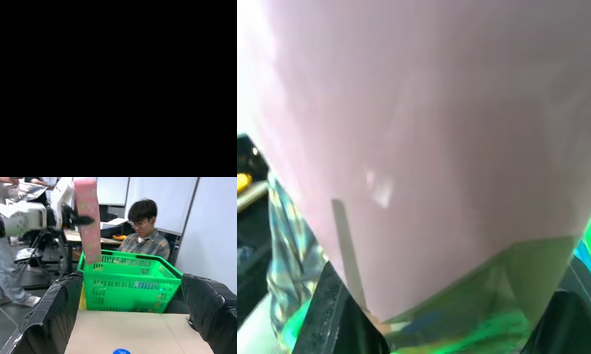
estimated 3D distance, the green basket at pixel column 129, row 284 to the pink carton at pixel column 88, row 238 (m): 0.233
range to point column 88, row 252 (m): 0.506
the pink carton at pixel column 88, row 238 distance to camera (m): 0.464
